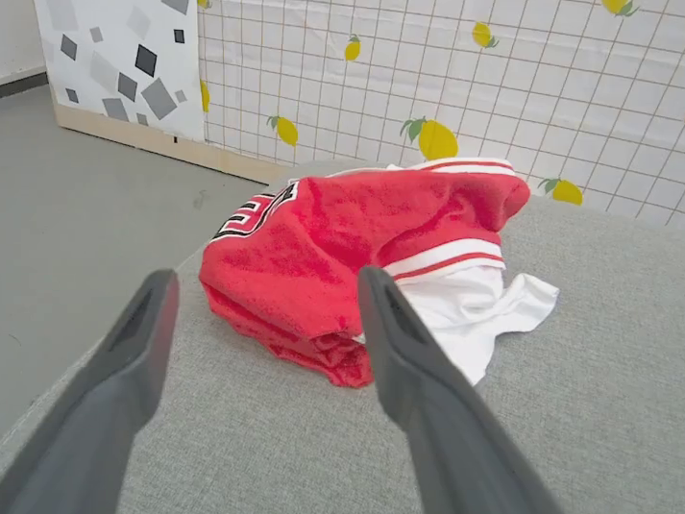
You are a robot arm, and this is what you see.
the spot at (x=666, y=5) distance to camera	80.1 cm
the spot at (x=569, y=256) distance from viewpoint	40.5 cm
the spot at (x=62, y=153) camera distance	126.0 cm
